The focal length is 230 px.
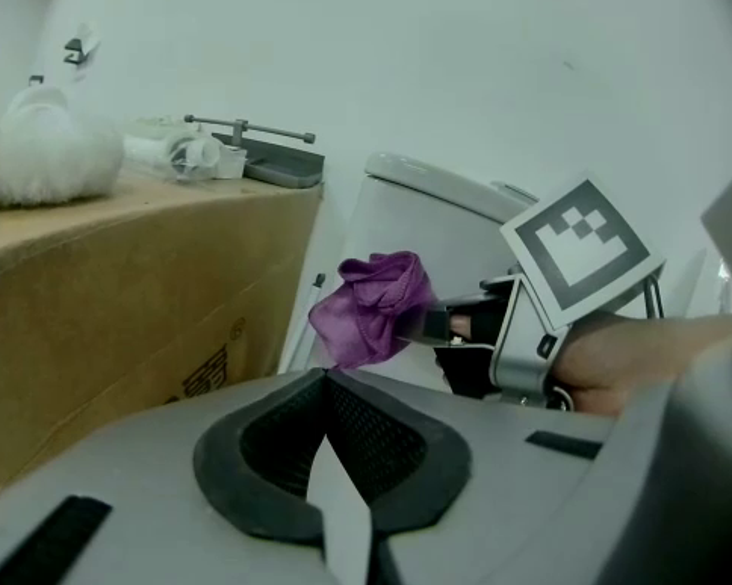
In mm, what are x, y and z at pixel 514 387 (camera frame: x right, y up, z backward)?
(80, -52, -113)

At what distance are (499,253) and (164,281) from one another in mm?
289

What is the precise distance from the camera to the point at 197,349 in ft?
0.660

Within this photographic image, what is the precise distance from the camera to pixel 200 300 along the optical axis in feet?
0.582

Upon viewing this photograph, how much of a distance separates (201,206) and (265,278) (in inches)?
7.26

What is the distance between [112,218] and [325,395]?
0.469 ft

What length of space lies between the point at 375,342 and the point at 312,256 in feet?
1.046

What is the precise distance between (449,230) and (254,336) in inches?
12.60

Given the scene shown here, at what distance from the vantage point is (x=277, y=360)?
538 mm

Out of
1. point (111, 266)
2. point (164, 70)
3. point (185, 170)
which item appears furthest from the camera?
point (164, 70)

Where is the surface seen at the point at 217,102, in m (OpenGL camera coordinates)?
(-0.324, 0.428, -0.334)

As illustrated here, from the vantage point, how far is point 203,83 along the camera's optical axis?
12.22 inches

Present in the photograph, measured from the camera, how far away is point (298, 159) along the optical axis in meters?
0.382

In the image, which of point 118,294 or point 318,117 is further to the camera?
point 318,117

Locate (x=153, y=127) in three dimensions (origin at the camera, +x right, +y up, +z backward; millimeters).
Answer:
(-360, 279, -223)

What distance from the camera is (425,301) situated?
0.196m

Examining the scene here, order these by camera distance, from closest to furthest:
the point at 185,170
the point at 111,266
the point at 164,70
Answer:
1. the point at 111,266
2. the point at 185,170
3. the point at 164,70

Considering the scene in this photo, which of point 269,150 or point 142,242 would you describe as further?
point 269,150

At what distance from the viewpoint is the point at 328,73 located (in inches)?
11.99

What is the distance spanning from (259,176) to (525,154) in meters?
0.475

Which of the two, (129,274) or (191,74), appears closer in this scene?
(129,274)

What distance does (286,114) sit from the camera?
346 mm

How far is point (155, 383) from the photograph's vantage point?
0.488 feet
